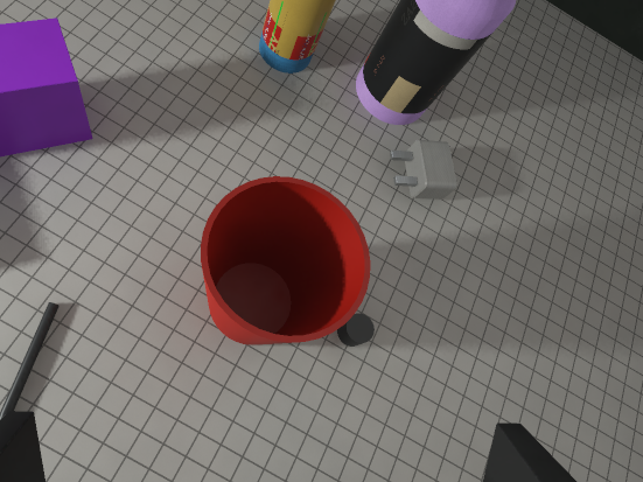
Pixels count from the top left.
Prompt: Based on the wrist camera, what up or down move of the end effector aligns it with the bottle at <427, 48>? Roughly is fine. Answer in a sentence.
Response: On the wrist cam picture, the bottle at <427, 48> is away from where the fingers aim, vertically, by 114mm up.

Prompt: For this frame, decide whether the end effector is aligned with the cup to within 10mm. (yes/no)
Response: no

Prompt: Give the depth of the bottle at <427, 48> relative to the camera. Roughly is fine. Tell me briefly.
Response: The bottle at <427, 48> appears at a camera distance of 301mm.

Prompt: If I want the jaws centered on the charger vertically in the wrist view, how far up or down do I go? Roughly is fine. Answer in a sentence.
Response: The up/down move of the end effector in its own frame that lines it up with the charger is 33mm up.

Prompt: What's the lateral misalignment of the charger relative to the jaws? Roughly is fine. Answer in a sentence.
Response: With respect to the gripper tips, the lateral displacement of the charger is 120mm to the right.

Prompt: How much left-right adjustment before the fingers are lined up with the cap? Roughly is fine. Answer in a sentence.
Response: In the left-right direction, the cap is displaced from the claw by 58mm to the right.

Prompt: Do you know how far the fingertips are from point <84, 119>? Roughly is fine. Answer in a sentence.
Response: Distance from the claw tips to point <84, 119> is estimated at 261mm.

